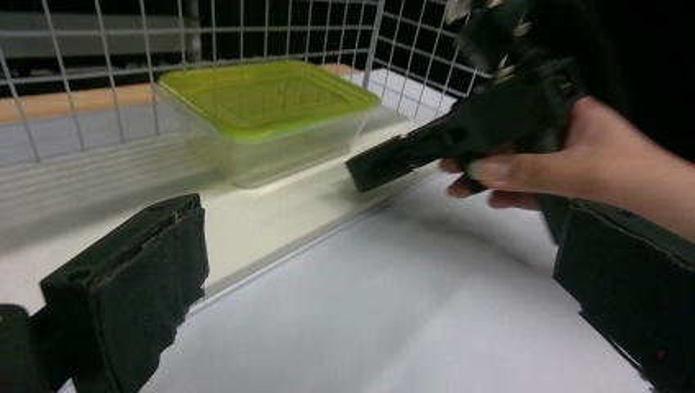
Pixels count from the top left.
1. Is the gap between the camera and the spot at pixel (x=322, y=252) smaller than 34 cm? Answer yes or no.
Yes
